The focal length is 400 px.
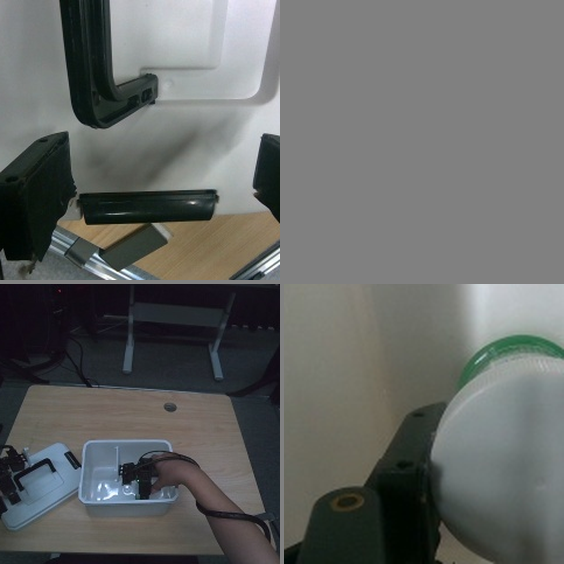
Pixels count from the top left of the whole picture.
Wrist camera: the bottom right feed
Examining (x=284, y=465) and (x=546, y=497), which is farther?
(x=284, y=465)

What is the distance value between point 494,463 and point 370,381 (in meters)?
0.079

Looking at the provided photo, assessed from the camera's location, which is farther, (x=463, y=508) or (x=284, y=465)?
(x=284, y=465)

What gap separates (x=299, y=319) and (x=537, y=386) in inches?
3.85

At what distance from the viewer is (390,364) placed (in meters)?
0.142

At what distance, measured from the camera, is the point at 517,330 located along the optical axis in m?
0.127

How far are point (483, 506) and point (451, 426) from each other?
0.018 metres

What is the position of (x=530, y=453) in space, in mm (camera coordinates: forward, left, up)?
(76, -21, -6)

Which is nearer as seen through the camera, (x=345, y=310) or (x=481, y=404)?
(x=481, y=404)

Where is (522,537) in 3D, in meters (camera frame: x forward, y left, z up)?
(0.080, -0.021, -0.024)

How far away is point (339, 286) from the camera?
0.134m

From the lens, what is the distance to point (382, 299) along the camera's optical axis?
0.133 meters

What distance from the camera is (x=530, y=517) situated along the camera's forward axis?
7.9 centimetres

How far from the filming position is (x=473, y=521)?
82 millimetres

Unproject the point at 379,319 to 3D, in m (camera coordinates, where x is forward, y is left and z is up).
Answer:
(0.136, 0.014, 0.035)

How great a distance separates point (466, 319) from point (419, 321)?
16 mm

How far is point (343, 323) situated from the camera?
139 millimetres

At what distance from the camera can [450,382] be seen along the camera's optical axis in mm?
140

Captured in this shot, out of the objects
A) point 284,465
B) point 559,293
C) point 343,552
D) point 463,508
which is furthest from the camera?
point 284,465

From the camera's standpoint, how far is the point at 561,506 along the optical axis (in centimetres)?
7.7

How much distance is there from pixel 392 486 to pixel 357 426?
0.080 meters

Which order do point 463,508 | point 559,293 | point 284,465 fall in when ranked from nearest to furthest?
point 463,508 < point 559,293 < point 284,465
